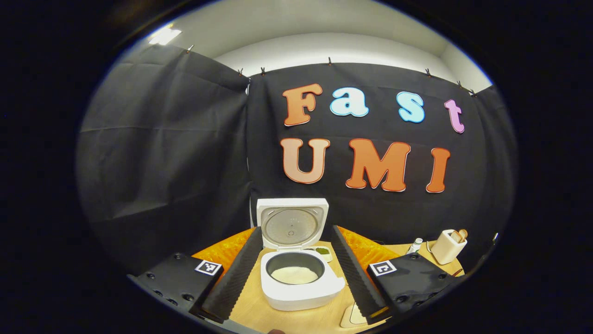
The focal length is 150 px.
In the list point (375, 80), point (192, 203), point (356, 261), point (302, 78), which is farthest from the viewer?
point (302, 78)

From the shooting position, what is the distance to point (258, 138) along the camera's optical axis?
1010mm

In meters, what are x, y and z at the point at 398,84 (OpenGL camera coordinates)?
(0.655, 0.611, -0.650)

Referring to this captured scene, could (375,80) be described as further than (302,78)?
No

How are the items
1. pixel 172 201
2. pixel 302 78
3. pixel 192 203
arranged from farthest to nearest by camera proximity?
pixel 302 78 → pixel 192 203 → pixel 172 201

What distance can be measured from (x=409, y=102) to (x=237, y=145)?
118.4cm

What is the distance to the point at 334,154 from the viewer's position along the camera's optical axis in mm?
819

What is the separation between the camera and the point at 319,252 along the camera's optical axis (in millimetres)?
660

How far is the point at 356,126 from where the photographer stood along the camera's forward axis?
773 millimetres

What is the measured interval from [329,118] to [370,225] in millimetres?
771

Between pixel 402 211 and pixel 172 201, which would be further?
pixel 402 211

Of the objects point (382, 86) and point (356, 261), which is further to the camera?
point (382, 86)

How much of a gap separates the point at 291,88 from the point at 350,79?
41.6 cm

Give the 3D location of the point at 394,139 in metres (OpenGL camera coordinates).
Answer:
(0.547, 0.176, -0.696)

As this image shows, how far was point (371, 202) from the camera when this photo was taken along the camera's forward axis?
751 millimetres

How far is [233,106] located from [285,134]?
45.0cm

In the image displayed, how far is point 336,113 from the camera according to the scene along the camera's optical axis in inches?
31.82

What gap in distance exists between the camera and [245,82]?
988mm

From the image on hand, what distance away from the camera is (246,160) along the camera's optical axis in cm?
102.5

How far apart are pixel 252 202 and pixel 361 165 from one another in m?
0.805

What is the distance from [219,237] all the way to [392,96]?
58.35 inches

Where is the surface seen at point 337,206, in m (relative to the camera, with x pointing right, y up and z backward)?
(0.234, -0.263, -0.823)

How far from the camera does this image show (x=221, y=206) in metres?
0.810
